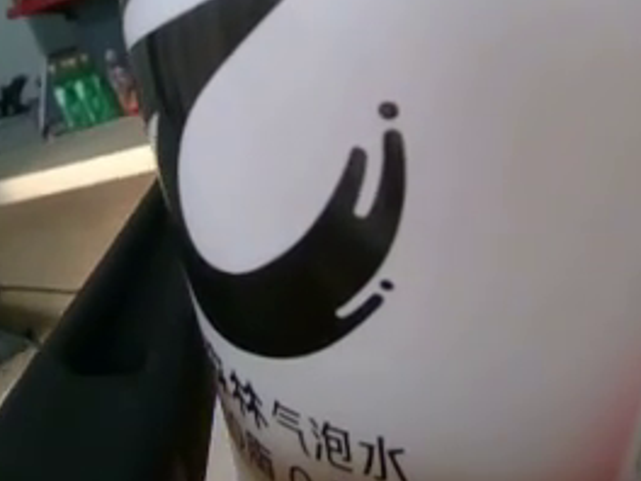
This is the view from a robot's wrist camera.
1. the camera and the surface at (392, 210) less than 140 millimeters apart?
yes
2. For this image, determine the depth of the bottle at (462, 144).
6.0 centimeters
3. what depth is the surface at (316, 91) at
6.1 centimeters
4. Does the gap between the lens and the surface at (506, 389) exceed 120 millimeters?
no
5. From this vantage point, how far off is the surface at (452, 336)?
6.9 centimeters
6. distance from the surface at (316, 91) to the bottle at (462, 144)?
1.2 centimeters
